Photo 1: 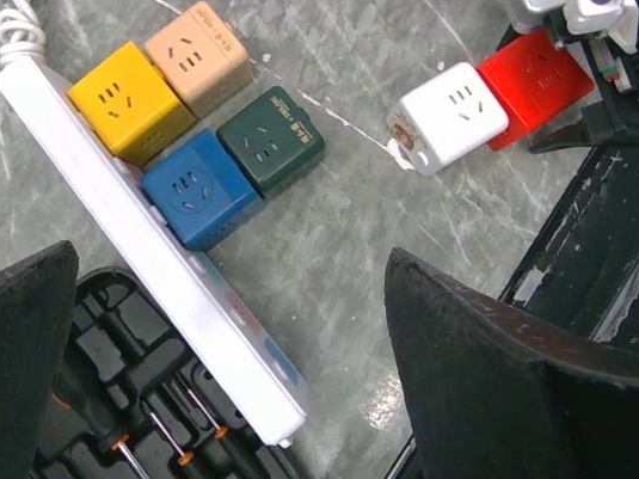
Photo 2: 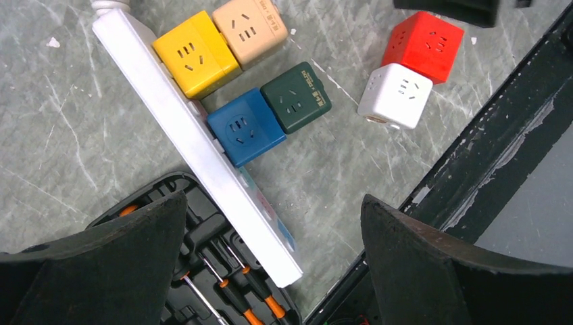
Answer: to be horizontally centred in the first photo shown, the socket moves right.
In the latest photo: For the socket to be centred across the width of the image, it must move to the left.
